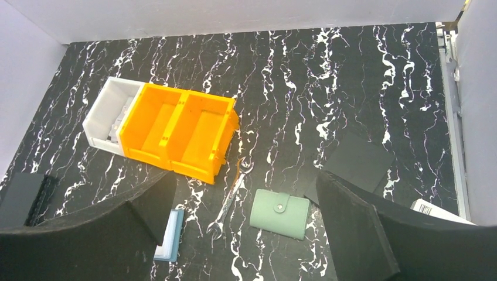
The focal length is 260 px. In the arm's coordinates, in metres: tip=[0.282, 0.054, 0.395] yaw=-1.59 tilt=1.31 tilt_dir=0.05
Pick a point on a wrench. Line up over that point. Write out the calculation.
Wrench: at (244, 165)
Spot straight below the gripper: (290, 230)
Offset right in the picture ≈ -0.092 m
Offset up in the picture ≈ 0.143 m
Picture right, in the arm's axes = (cos(yaw), sin(yaw)) = (cos(-1.59), sin(-1.59)) = (-0.019, -1.000)
Picture up, in the arm's axes = (-sin(yaw), cos(yaw)) = (1.000, -0.019)
Move = offset right * picture right + offset up * picture up = -0.092 * (-0.019, -1.000) + 0.143 * (1.000, -0.019) = (0.145, 0.089) m
Target = tip + move = (0.282, 0.054) + (0.145, 0.089) = (0.427, 0.143) m
Distance to move = sqrt(0.145^2 + 0.089^2) = 0.170 m
Lined up to begin with (within 0.02 m)? 0.170 >= 0.02, so no
